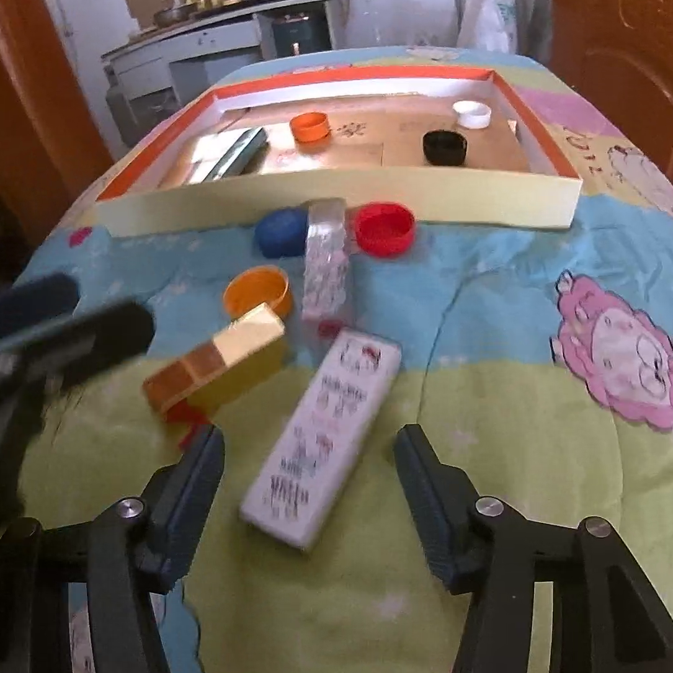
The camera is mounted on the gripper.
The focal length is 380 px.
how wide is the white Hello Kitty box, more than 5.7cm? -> no
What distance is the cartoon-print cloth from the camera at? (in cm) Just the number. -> 12.5
